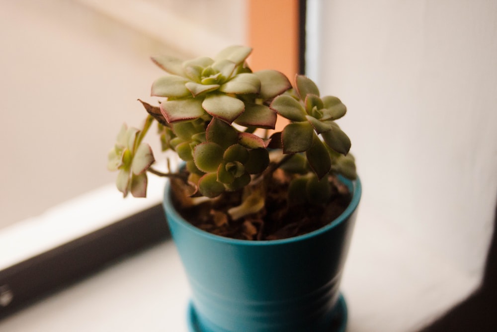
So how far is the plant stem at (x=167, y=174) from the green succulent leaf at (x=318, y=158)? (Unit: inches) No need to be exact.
3 inches
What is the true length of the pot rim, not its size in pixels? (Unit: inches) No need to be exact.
3 inches
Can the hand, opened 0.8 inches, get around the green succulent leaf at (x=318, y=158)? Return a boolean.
True
